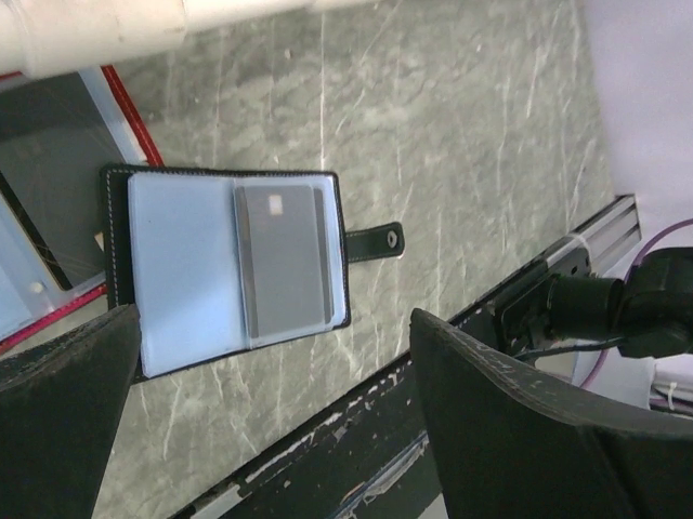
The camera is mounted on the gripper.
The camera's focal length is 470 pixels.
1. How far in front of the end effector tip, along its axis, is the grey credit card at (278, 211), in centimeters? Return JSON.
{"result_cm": 11.6}
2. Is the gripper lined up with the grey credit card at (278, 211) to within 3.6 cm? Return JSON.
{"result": false}
